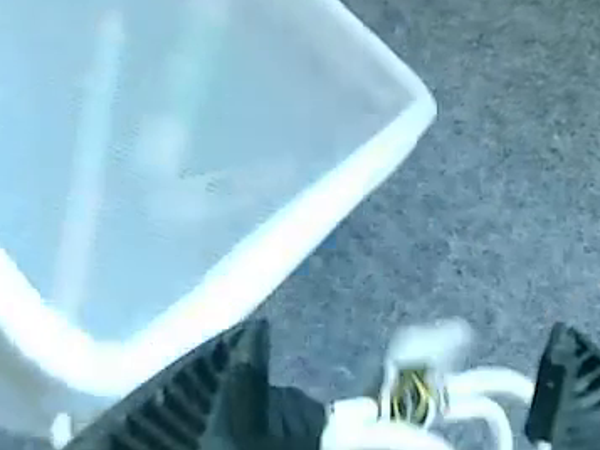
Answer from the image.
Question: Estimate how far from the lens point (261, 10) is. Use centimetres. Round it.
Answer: ~32 centimetres

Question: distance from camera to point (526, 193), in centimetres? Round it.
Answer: ~31 centimetres

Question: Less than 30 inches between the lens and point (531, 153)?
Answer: yes

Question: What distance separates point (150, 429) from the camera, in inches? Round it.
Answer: ~4 inches

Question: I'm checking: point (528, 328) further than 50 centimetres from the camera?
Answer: no

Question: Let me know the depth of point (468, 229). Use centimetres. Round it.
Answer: ~31 centimetres

